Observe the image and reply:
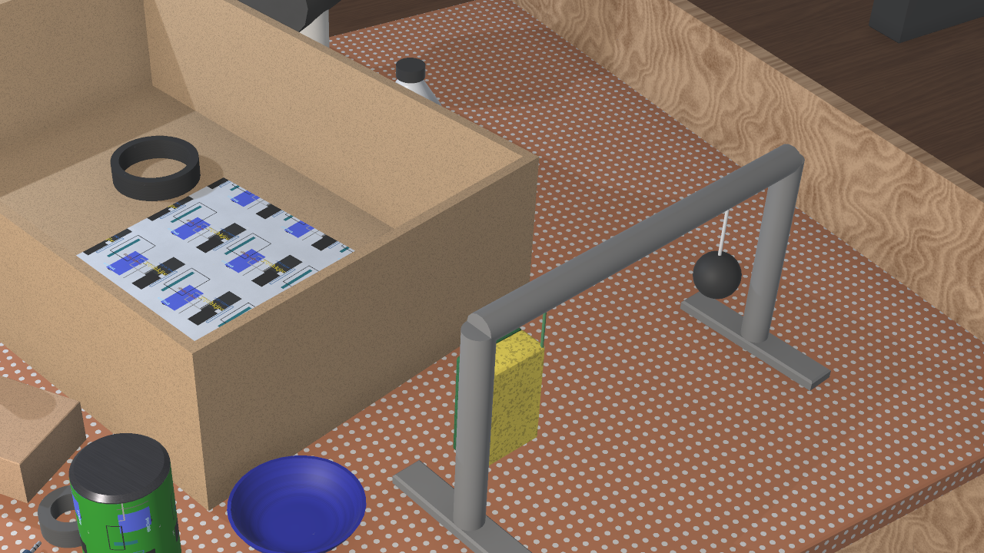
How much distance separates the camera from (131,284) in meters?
1.429

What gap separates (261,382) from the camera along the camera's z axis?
3.857 ft

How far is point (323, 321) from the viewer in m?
1.202

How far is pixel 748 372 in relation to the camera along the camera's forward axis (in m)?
1.369

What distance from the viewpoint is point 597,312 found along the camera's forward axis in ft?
4.700

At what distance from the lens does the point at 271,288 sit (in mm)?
1434

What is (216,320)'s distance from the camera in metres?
1.391

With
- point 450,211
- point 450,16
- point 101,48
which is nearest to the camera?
point 450,211

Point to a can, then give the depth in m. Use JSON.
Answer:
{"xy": [124, 496], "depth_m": 1.059}

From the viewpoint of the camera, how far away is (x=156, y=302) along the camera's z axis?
1408mm

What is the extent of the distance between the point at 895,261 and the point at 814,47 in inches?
70.57

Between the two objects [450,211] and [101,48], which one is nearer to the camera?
[450,211]

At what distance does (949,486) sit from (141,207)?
0.854m

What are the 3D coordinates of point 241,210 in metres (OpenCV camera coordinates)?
(-0.265, -0.070, 1.539)

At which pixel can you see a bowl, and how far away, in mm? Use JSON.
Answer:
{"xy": [296, 505], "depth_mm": 1202}

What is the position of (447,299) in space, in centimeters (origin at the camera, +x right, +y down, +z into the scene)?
(-4.0, 2.1, 132.9)

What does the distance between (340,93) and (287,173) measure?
0.151 metres

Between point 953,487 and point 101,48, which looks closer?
point 953,487

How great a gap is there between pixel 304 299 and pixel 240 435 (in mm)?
125
